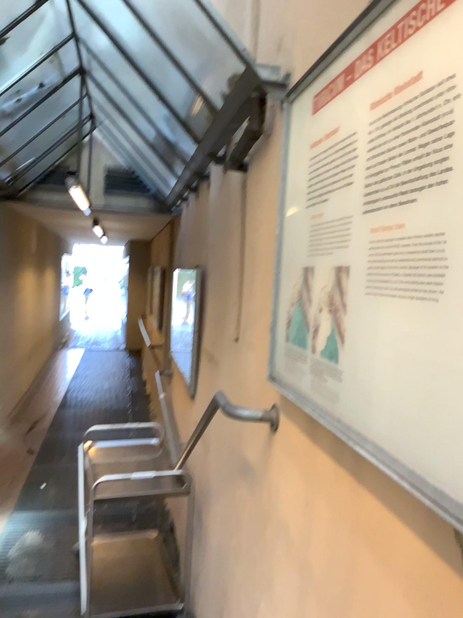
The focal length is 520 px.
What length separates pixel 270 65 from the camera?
1.92 metres

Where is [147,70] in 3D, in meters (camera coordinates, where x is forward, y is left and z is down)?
(2.63, 0.44, -1.21)

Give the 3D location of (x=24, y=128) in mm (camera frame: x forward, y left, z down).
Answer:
(3859, 1562, -1342)

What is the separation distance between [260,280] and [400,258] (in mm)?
1108

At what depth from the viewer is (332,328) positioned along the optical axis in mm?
1171

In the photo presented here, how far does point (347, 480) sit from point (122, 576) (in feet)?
7.61

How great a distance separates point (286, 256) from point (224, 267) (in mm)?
1295

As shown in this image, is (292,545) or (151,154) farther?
(151,154)

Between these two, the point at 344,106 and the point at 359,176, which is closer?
the point at 359,176

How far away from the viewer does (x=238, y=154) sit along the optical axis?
2.23 metres

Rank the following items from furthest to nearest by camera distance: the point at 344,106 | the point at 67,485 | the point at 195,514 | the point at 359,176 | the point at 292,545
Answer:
the point at 67,485, the point at 195,514, the point at 292,545, the point at 344,106, the point at 359,176

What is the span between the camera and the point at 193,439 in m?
2.40

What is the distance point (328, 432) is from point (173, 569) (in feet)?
7.88

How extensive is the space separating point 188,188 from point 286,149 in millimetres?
2733

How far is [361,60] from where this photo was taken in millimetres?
1078

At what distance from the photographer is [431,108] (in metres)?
0.82

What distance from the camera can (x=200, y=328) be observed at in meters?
3.41

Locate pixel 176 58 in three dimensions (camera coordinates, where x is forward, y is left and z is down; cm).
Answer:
(220, 24, -107)

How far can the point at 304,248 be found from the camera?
1.38 m

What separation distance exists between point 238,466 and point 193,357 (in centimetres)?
147

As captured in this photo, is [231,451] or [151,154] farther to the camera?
[151,154]

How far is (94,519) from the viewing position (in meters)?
4.01

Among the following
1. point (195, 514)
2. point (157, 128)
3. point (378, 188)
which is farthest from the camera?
point (157, 128)
